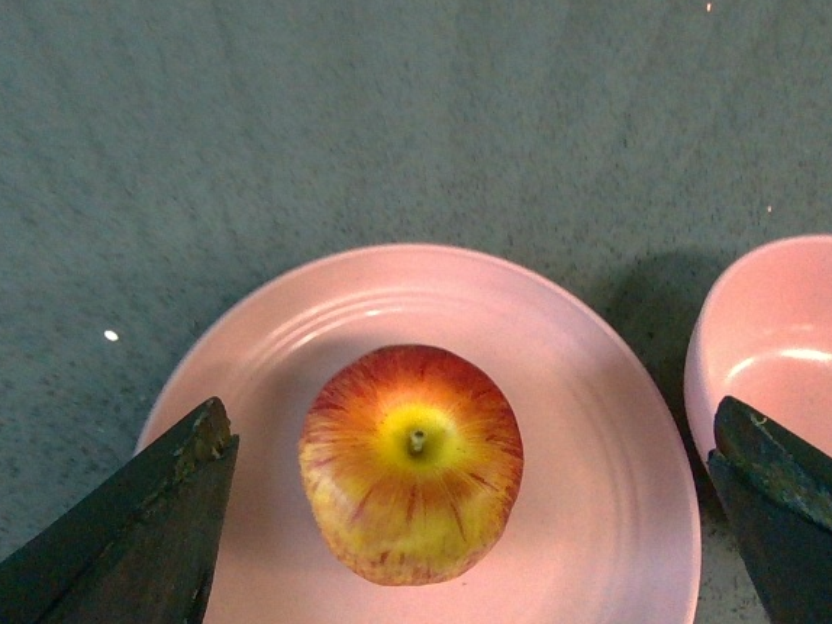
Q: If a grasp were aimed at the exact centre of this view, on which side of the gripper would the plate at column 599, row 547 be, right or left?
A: Right
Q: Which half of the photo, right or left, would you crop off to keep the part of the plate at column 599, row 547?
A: Left
